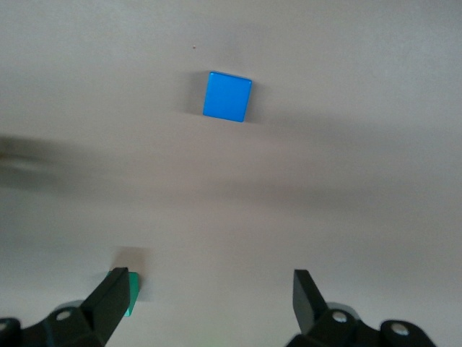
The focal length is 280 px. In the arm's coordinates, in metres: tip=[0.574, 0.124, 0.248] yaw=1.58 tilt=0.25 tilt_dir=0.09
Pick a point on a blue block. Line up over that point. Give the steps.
Blue block: at (228, 92)
Where the gripper would land: (219, 153)
Gap right in the picture ≈ 0.013 m
Gap up in the picture ≈ 0.089 m
Picture right, in the arm's axes = (cos(yaw), sin(yaw)) = (cos(1.58), sin(1.58)) = (-0.009, 1.000)
Picture up, in the arm's axes = (-sin(yaw), cos(yaw)) = (-1.000, -0.009)
Move = gap right * picture right + gap up * picture up = 0.013 * (-0.009, 1.000) + 0.089 * (-1.000, -0.009) = (-0.089, 0.012) m
Goal = tip + move = (0.574, 0.124) + (-0.089, 0.012) = (0.485, 0.136) m
Length of the move = sqrt((-0.089)^2 + 0.012^2) = 0.090 m
Lined up to begin with (within 0.02 m)? 0.090 >= 0.02, so no
